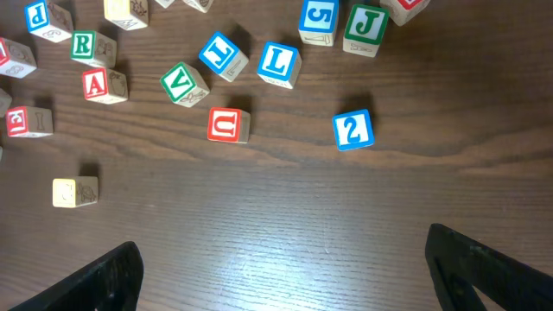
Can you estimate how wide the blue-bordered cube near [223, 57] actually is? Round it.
0.04 m

